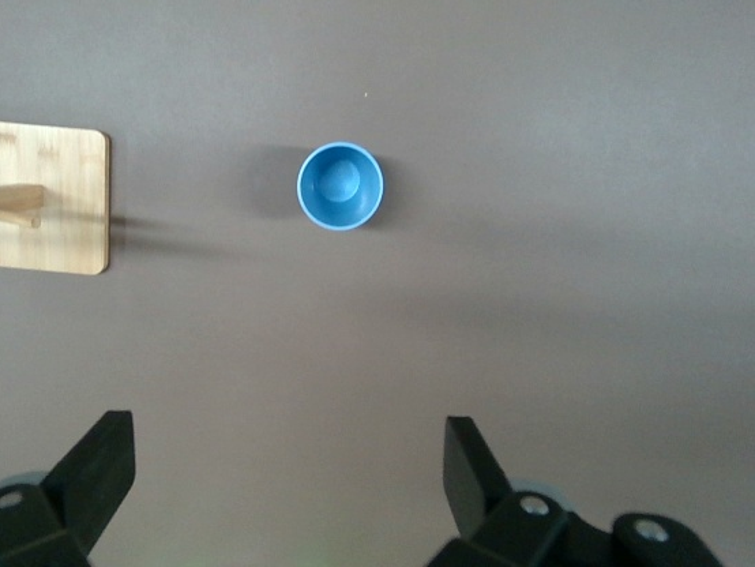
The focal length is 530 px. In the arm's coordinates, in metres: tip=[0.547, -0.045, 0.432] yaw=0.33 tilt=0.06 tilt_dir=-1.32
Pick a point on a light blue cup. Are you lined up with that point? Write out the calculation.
Light blue cup: at (341, 177)
Where the gripper would land: (315, 244)
Gap right in the image: about 0.030 m
Gap up in the image: about 0.074 m
Image right, in the arm's axes = (cos(yaw), sin(yaw)) = (cos(0.33), sin(0.33)) = (0.946, 0.324)
Image up, in the arm's axes = (-sin(yaw), cos(yaw)) = (-0.324, 0.946)
Move = gap right * image right + gap up * image up = 0.030 * (0.946, 0.324) + 0.074 * (-0.324, 0.946) = (0.004, 0.080) m
Target = tip + move = (0.547, -0.045) + (0.004, 0.080) = (0.551, 0.035) m
Length of the move = sqrt(0.004^2 + 0.080^2) = 0.080 m
Lined up (within 0.02 m)? 0.080 >= 0.02, so no
